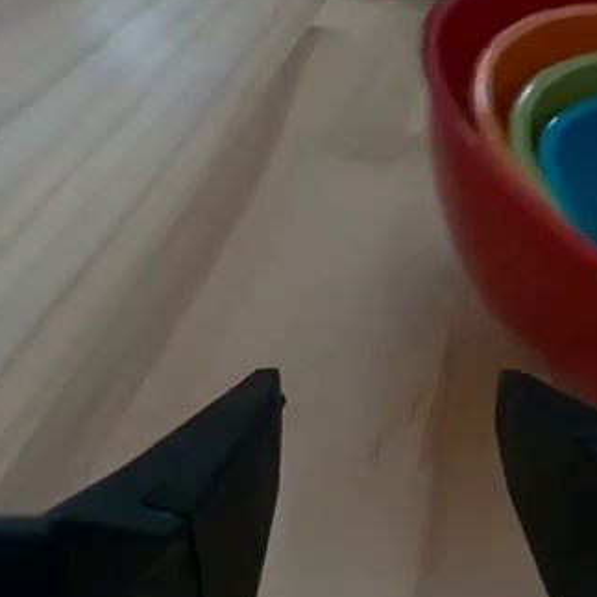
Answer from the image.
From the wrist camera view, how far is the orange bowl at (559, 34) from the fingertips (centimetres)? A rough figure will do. 22 centimeters
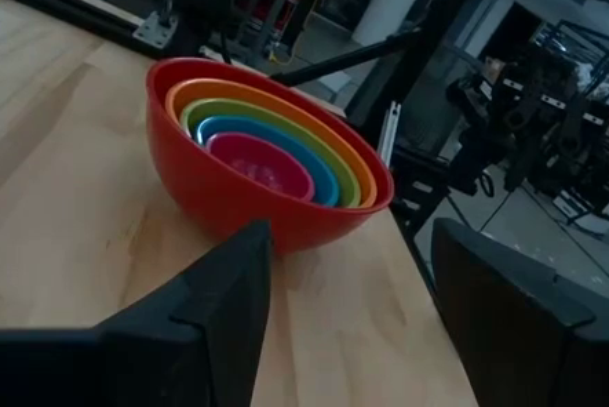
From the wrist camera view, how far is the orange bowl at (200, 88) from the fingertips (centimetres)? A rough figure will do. 39 centimeters
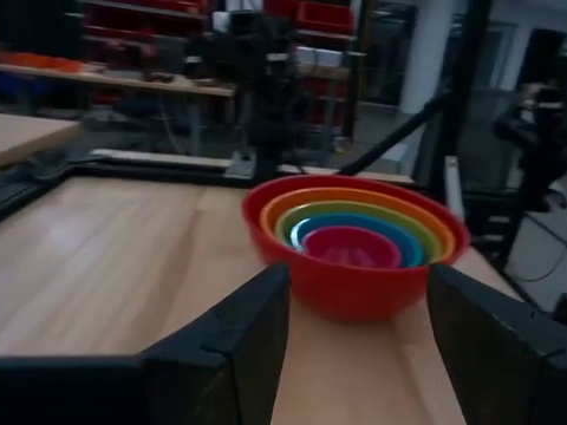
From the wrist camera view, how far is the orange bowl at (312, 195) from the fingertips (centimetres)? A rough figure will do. 41 centimeters
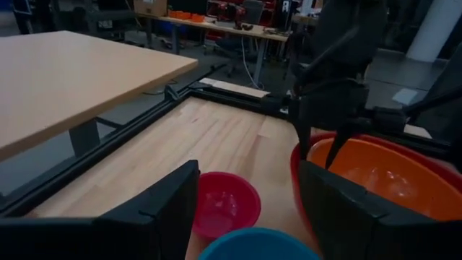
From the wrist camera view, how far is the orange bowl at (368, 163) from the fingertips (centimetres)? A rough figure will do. 35 centimeters
